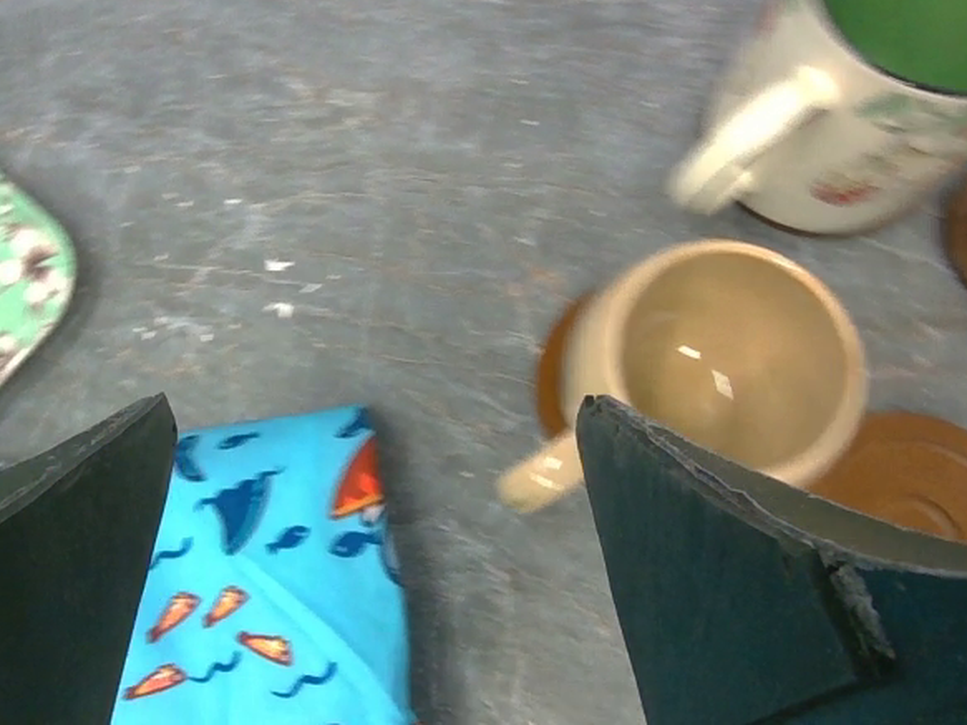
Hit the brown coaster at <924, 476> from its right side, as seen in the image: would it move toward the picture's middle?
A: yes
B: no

A

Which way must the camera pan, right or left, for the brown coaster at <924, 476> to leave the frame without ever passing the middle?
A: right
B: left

B

